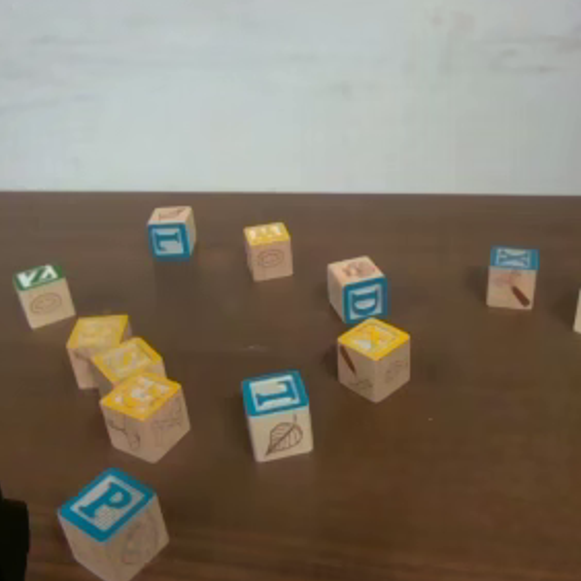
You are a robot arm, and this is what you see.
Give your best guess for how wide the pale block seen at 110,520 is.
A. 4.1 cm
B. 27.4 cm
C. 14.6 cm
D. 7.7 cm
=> A
